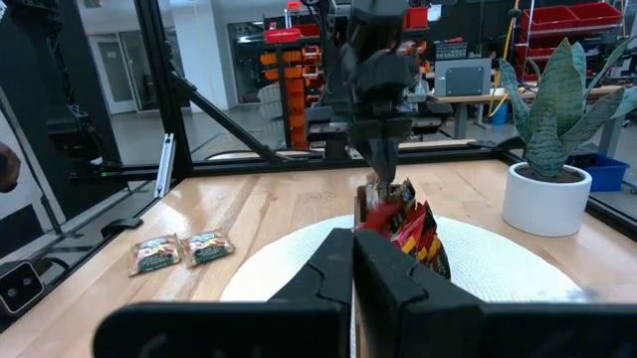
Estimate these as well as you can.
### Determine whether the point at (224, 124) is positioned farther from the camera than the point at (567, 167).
Yes

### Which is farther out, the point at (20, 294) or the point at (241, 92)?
The point at (241, 92)

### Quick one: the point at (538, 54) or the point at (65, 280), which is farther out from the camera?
The point at (538, 54)

